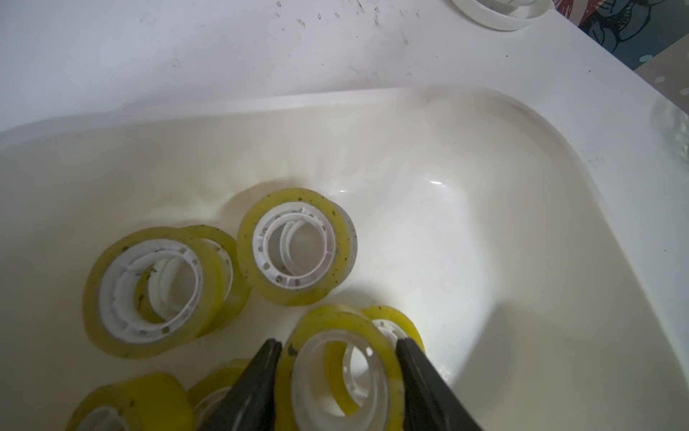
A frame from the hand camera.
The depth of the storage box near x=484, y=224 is 16.2 centimetres.
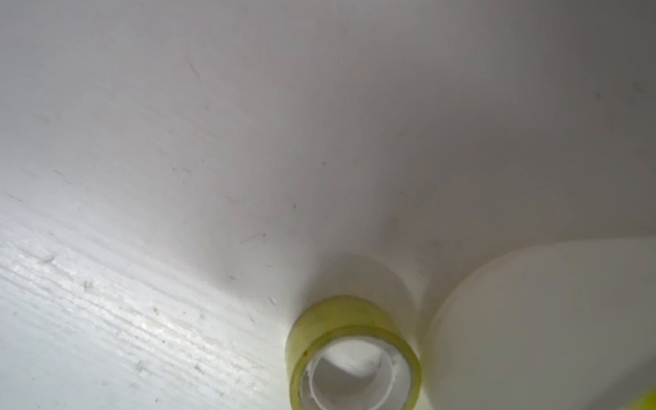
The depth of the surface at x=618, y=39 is 12.9 centimetres.
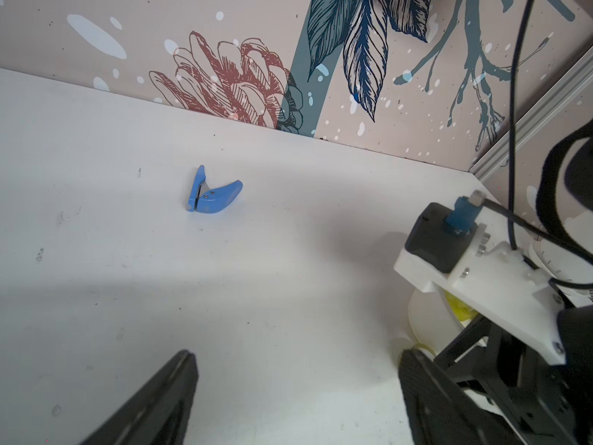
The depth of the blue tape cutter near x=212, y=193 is 27.3 centimetres.
